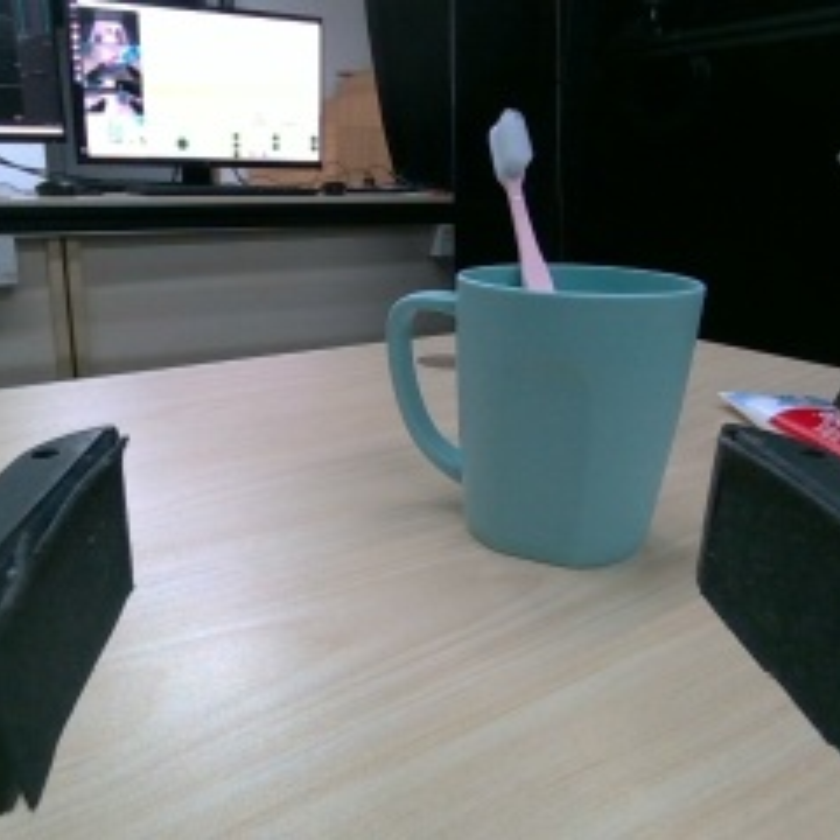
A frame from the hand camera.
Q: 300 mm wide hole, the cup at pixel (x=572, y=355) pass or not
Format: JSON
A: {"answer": true}
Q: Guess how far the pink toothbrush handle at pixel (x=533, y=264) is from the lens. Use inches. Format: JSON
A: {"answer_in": 12.2}
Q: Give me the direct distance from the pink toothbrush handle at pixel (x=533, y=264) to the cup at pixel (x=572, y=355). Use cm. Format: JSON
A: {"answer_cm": 7.7}
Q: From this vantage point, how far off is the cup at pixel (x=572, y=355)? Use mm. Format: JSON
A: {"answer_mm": 246}
